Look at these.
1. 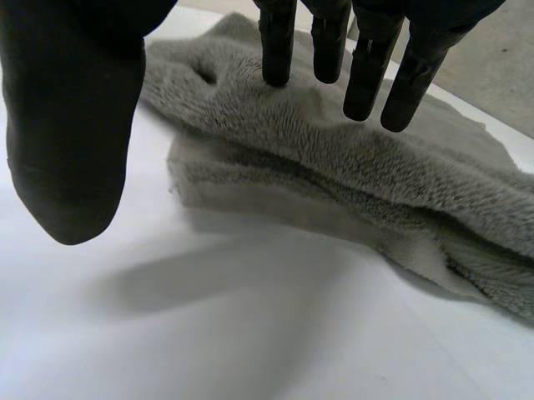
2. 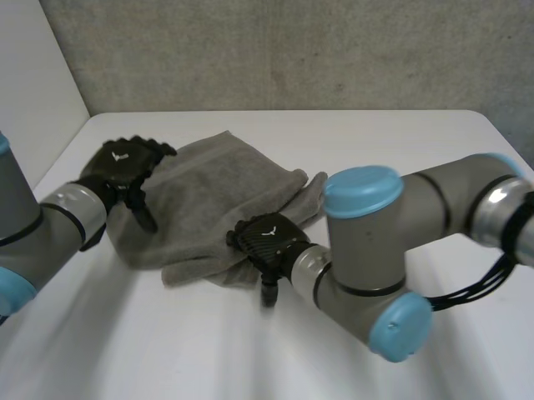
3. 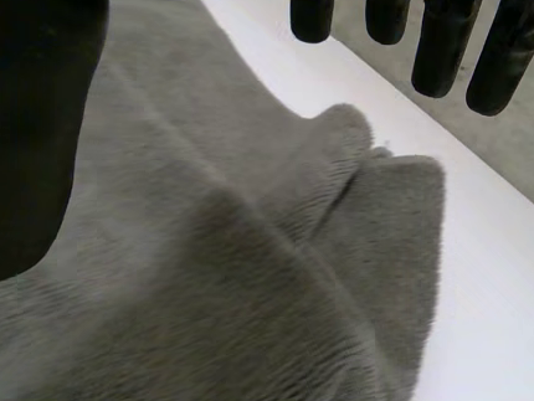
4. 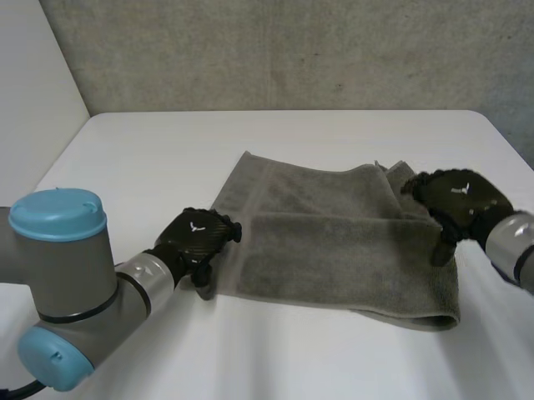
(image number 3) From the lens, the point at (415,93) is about 685mm away.
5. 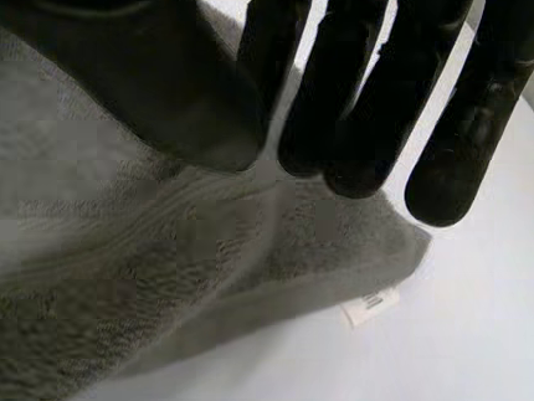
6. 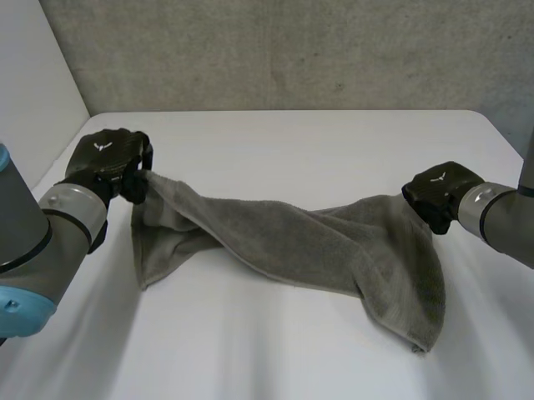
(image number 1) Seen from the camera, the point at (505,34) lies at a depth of 564mm.
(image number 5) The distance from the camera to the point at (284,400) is 219mm.
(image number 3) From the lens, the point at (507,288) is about 411mm away.
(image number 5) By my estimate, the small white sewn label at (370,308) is 271mm from the camera.
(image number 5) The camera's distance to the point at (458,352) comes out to 294mm.
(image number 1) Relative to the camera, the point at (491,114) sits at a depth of 595mm.
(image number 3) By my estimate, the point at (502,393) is 306mm from the camera.
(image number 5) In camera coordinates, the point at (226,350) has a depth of 216mm.
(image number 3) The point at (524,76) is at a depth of 603mm.
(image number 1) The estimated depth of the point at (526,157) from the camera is 476mm.
